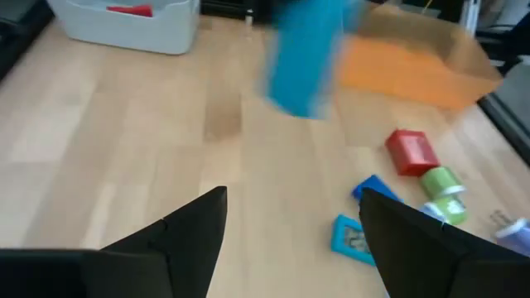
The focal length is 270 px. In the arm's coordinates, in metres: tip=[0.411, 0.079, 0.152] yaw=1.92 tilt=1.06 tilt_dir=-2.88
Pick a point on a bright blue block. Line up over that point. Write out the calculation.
Bright blue block: at (344, 223)
Where the gripper would land: (252, 293)
Offset right in the picture: about 0.090 m
Offset up in the picture: about 0.064 m
Picture right, in the arm's axes = (cos(yaw), sin(yaw)) = (cos(1.92), sin(1.92)) = (-0.342, 0.940)
Picture up, in the arm's axes = (-sin(yaw), cos(yaw)) = (-0.940, -0.342)
Move = offset right * picture right + offset up * picture up = 0.090 * (-0.342, 0.940) + 0.064 * (-0.940, -0.342) = (-0.091, 0.063) m
Target = tip + move = (0.411, 0.079) + (-0.091, 0.063) = (0.320, 0.142) m
Length of the move = sqrt((-0.091)^2 + 0.063^2) = 0.111 m
Lined up already (within 0.02 m)? 0.111 >= 0.02, so no
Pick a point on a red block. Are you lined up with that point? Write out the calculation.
Red block: at (415, 158)
Where the gripper would land: (252, 293)
Offset right in the picture: about 0.191 m
Offset up in the picture: about 0.148 m
Picture right, in the arm's axes = (cos(yaw), sin(yaw)) = (cos(1.92), sin(1.92)) = (-0.342, 0.940)
Picture up, in the arm's axes = (-sin(yaw), cos(yaw)) = (-0.940, -0.342)
Move = offset right * picture right + offset up * picture up = 0.191 * (-0.342, 0.940) + 0.148 * (-0.940, -0.342) = (-0.204, 0.129) m
Target = tip + move = (0.411, 0.079) + (-0.204, 0.129) = (0.207, 0.208) m
Length of the move = sqrt((-0.204)^2 + 0.129^2) = 0.241 m
Lined up (within 0.02 m)? 0.241 >= 0.02, so no
